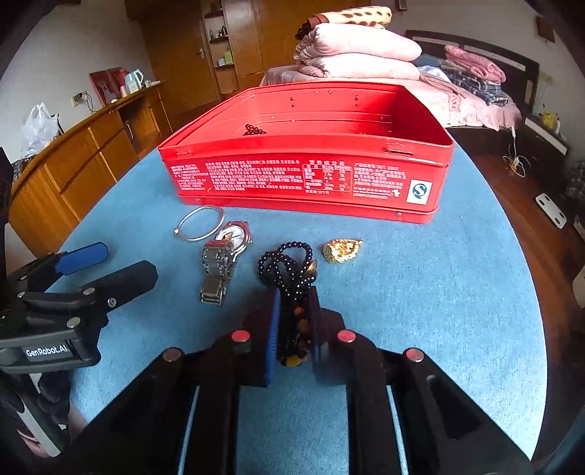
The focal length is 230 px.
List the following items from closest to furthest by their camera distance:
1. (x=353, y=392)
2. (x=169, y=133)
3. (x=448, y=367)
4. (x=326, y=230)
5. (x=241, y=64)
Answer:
(x=353, y=392) → (x=448, y=367) → (x=326, y=230) → (x=169, y=133) → (x=241, y=64)

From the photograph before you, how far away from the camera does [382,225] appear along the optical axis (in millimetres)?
162

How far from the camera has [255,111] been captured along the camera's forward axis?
0.33m

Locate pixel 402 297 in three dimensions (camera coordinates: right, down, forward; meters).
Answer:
(0.066, 0.035, 0.121)

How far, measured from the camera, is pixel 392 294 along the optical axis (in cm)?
12.4

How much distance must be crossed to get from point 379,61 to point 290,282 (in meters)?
1.27

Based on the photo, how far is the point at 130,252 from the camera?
182 mm

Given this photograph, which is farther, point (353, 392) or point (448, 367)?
point (448, 367)

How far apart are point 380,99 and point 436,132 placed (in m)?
0.18

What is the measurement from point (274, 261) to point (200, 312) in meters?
0.06

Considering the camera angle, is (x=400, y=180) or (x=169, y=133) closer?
(x=400, y=180)

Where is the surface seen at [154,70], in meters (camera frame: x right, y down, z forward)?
(-2.280, -2.777, 2.335)

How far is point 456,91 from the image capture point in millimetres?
821

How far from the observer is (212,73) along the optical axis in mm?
2718

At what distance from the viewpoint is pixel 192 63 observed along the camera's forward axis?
2495 millimetres

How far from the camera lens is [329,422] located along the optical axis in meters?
0.08

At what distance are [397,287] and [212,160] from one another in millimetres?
163

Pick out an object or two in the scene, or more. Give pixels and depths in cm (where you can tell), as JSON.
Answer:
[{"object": "glossy red painted metal box", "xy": [311, 175], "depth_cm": 15.3}, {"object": "bright gold-coloured trinket", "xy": [342, 250], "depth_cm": 14.6}, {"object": "black bead bracelet", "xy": [289, 265]}, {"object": "shiny steel-link watch", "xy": [223, 261], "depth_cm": 13.9}]
